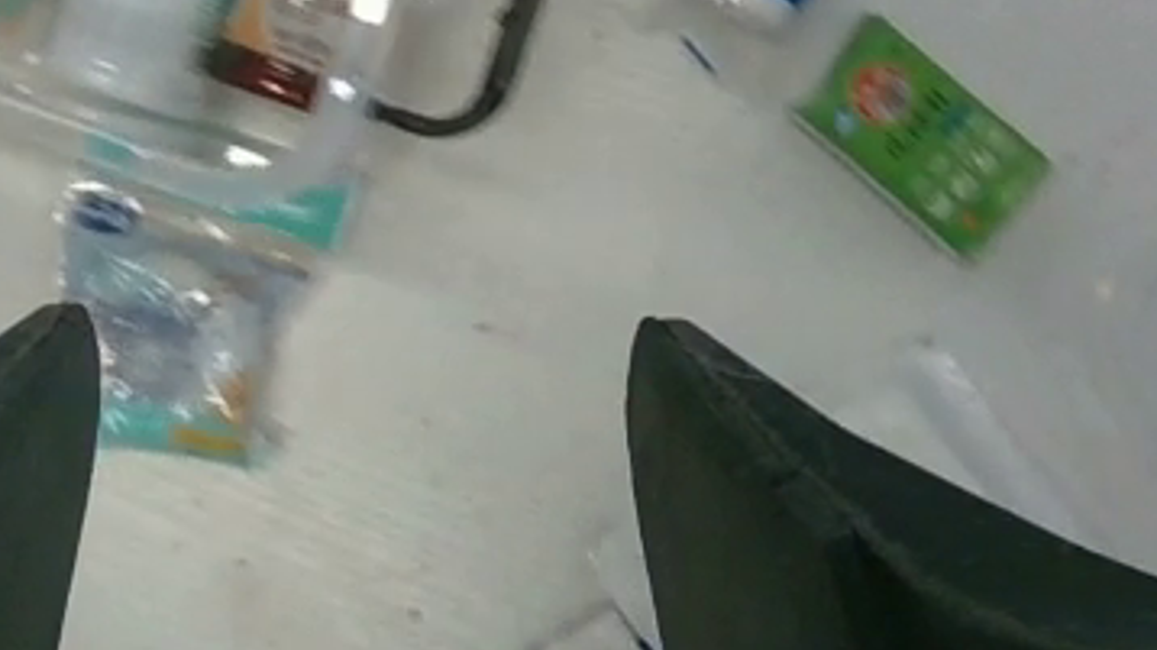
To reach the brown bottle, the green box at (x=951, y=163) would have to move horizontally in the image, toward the left.
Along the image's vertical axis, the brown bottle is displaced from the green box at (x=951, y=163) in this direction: up.
